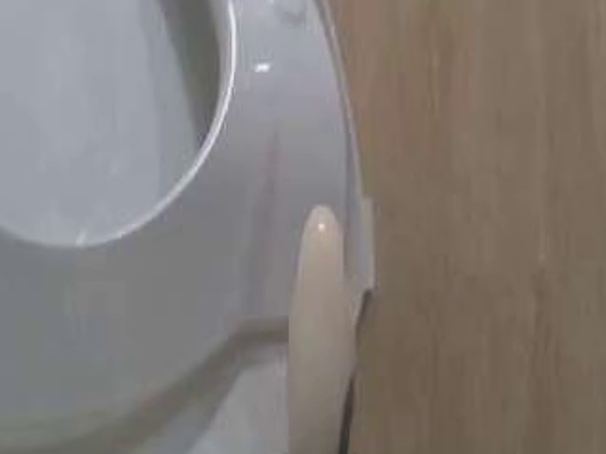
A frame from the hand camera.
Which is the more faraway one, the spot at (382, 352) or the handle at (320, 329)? Looks like the spot at (382, 352).
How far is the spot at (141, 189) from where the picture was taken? 0.373 metres or so.
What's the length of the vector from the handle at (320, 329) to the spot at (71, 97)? It's about 0.246 metres.
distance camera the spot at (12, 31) It's roughly 0.358 metres from the lens.
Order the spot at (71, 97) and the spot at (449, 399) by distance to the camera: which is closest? The spot at (71, 97) is the nearer one.
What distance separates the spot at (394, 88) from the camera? 0.804 metres.
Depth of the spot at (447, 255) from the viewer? 0.738 metres, roughly.
